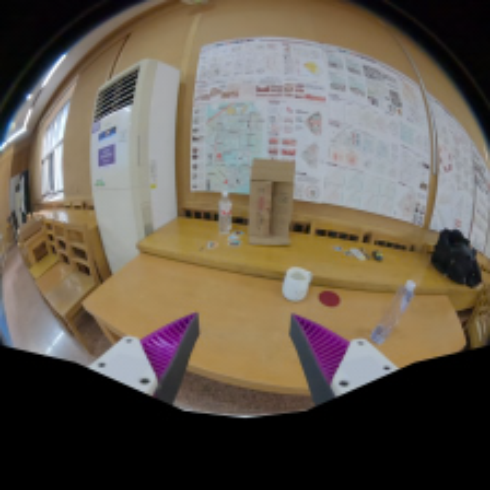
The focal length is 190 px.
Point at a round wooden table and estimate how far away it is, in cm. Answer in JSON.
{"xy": [219, 307], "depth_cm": 61.3}
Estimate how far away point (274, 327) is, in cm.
54.4
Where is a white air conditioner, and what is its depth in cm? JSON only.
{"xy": [125, 154], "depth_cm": 74.4}
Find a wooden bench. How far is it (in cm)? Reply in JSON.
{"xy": [219, 246], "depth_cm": 90.8}
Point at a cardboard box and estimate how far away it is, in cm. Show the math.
Position in the image: (272, 200)
Edge pixels: (250, 202), (292, 202)
Size in the image = 292 - 250 = 42 px
Physical size ≈ 21.6 cm
Depth = focal length * physical size / size in the image = 190 * 21.6 / 42 = 97.7 cm
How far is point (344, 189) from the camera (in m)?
0.977
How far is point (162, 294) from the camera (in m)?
0.641
